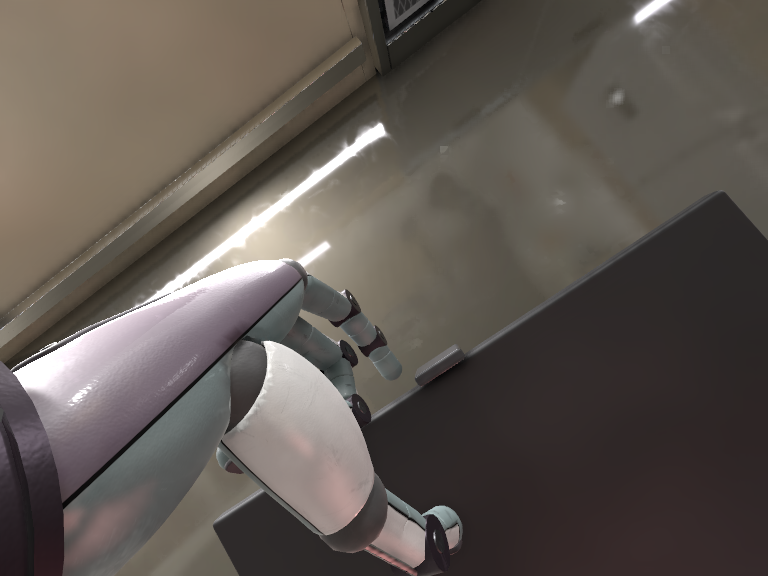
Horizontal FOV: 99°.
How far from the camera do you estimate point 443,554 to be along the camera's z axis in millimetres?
116

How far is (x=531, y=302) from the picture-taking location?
1.232 ft

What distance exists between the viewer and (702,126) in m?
0.359

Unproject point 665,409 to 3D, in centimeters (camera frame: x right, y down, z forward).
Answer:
(14.5, 6.3, 17.1)

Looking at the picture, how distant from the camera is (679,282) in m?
0.173

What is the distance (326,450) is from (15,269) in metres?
0.479

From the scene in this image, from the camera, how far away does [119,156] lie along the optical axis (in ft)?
1.046

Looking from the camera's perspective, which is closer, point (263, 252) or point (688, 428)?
point (688, 428)

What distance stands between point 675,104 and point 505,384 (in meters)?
0.403

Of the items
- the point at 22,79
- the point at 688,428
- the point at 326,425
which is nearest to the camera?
the point at 326,425

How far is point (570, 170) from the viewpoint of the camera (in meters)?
0.378

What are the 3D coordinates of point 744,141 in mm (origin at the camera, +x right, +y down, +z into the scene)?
(383, -155, 352)

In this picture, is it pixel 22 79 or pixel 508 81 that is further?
pixel 508 81

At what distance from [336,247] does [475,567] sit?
0.330 m

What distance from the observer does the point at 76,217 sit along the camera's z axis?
34.9 centimetres

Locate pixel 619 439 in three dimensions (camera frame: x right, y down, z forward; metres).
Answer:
(0.123, 0.079, 0.173)

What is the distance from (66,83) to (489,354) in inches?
14.00

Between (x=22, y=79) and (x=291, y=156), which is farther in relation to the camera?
(x=291, y=156)

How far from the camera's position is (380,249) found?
0.408 metres

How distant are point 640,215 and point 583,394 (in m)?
0.289

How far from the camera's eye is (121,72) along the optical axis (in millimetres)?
261

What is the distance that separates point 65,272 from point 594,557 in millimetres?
563

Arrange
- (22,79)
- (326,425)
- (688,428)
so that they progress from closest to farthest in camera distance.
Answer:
(326,425) → (688,428) → (22,79)
